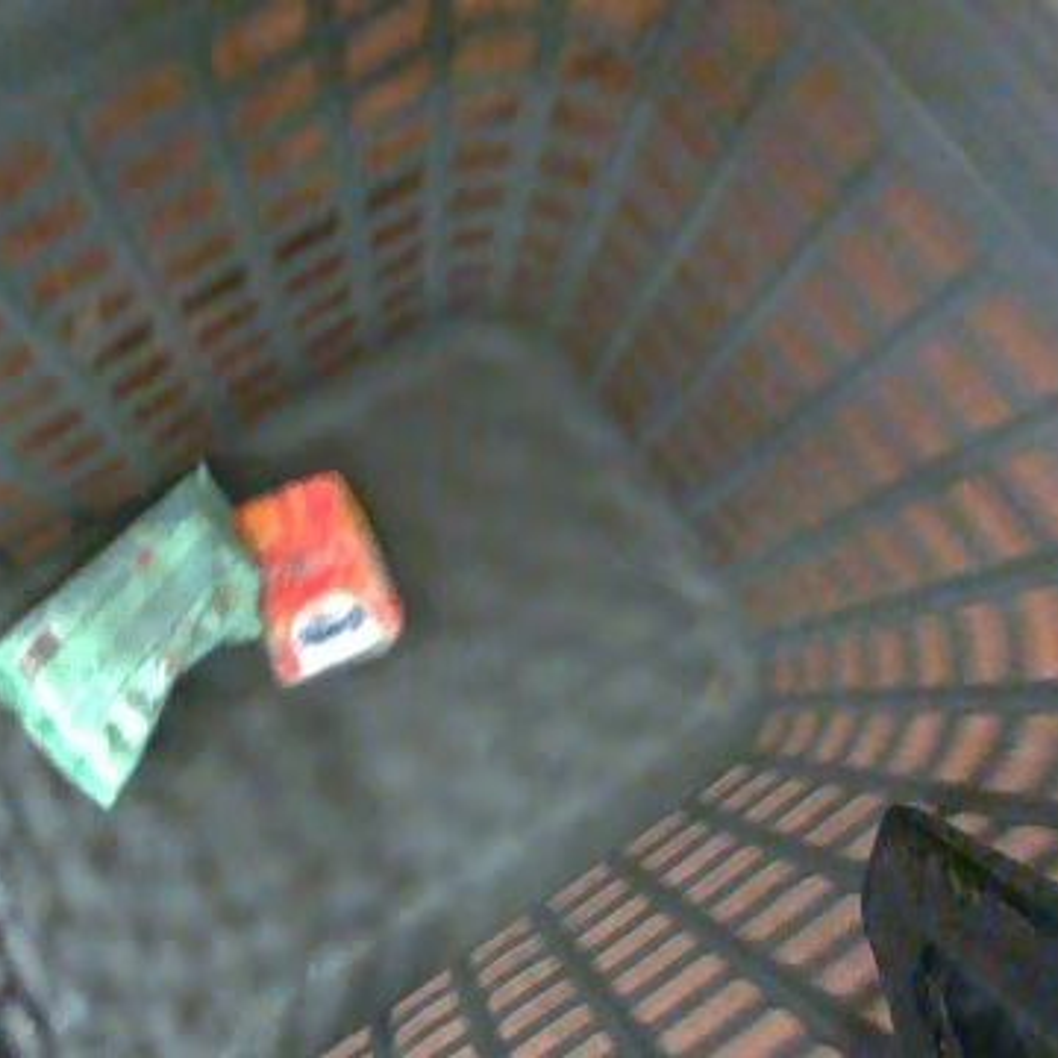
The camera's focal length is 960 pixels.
> If the orange-red pack were pushed directly away from the centre of the photo, which way would it move in the image, left or right?
Left.
> Turning the picture a quarter turn clockwise, is the orange-red pack then above or below the pale green packet seen at (x=154, y=603)?
Below.
> Which way should a virtual pan shift the view, right or left, so that the pale green packet seen at (x=154, y=603) drifts toward the centre?
Left.
